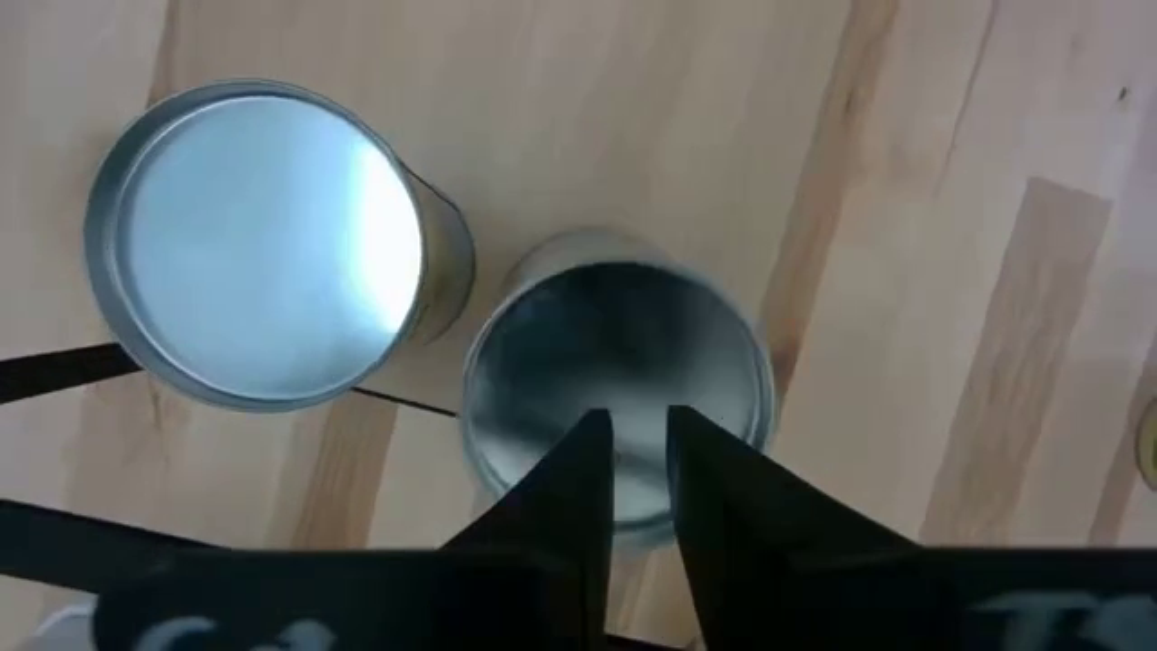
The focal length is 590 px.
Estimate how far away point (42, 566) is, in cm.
25.8
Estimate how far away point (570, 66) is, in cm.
21.6
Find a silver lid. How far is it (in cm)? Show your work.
Location: (255, 226)
Opposite edges: (254, 82), (254, 407)
Size in the image = 407 − 82 = 325 px
Actual size ≈ 6.7 cm
Distance = focal length × actual size ÷ size in the image = 590 × 6.7 ÷ 325 = 12.2 cm
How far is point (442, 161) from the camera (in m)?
0.215
